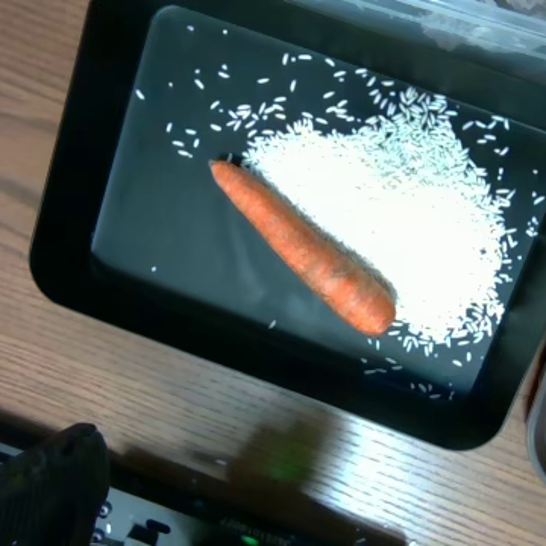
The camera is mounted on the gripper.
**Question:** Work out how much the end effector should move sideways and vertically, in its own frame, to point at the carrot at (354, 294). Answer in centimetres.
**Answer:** The in-plane displacement from the gripper axis to the carrot at (354, 294) amounts to 1.1 cm right and 5.5 cm down.

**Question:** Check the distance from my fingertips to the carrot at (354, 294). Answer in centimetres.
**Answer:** Looks like 17.3 cm.

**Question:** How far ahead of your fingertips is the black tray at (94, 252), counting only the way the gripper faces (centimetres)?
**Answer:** Something like 20.8 cm.

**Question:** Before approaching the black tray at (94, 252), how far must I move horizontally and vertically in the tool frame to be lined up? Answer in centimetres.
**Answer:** The gripper should go 14.9 cm left and 4.9 cm down.

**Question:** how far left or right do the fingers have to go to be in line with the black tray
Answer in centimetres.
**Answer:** 14.9 cm left, roughly.

